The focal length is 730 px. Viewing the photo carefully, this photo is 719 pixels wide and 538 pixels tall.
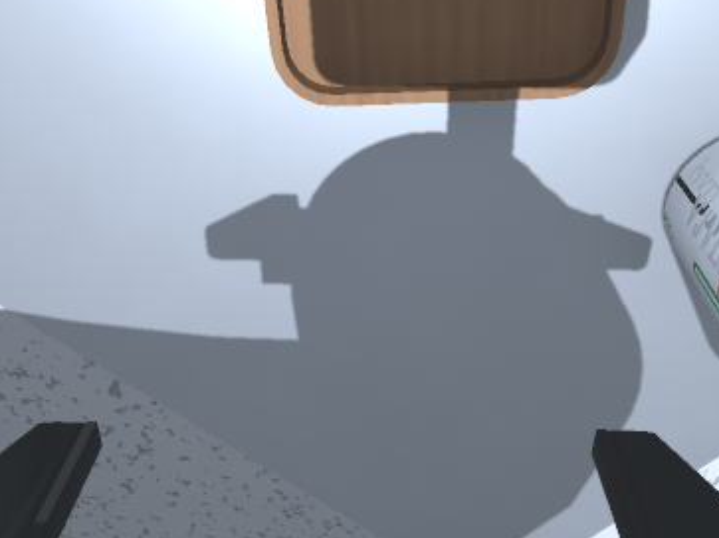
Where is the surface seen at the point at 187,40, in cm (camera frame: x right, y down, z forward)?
(-5.4, -7.1, 22.9)

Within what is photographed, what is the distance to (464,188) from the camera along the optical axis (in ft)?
0.81

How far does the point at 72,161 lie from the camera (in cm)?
25.3

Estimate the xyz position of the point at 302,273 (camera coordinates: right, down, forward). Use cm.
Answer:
(-2.1, 0.2, 27.0)

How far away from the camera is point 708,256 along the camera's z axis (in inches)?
8.02

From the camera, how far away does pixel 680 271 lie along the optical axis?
257 mm

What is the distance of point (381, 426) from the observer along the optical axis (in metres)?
0.31

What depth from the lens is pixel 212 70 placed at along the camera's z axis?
23.3 centimetres

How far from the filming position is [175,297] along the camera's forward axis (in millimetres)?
280

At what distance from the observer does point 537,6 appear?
212mm

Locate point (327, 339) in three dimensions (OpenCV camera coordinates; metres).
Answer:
(-0.012, 0.027, 0.285)

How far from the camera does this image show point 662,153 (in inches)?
9.26
